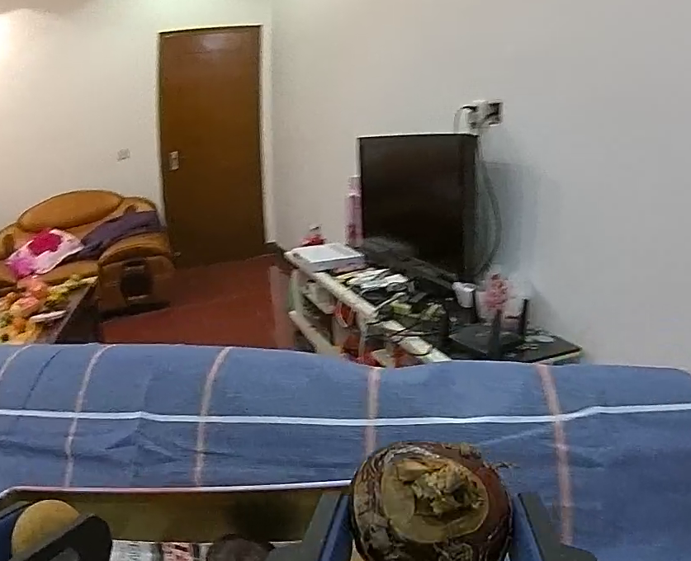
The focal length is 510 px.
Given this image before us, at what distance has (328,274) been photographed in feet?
6.61

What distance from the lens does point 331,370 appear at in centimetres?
26.2

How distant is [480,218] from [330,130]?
160.5 centimetres

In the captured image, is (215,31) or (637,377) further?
(215,31)

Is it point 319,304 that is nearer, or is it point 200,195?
point 319,304

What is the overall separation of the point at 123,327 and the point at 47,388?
9.568ft

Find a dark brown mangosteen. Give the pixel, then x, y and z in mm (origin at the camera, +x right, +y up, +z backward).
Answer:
(431,523), at (17, -50, -95)

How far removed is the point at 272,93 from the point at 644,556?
14.522ft

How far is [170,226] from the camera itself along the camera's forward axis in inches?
162.73

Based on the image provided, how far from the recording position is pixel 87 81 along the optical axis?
11.854ft

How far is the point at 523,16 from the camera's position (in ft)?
4.26

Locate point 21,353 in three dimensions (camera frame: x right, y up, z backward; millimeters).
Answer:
(-239, -40, -315)

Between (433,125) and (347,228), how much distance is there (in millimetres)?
710

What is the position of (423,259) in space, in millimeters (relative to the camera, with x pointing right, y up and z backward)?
(259, 73, -1704)

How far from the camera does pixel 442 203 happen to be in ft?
5.10

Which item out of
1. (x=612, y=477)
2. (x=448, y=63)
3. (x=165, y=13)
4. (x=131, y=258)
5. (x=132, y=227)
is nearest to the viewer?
(x=612, y=477)

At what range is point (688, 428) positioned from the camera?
0.20 metres

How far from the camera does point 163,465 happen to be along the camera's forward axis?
24.0cm
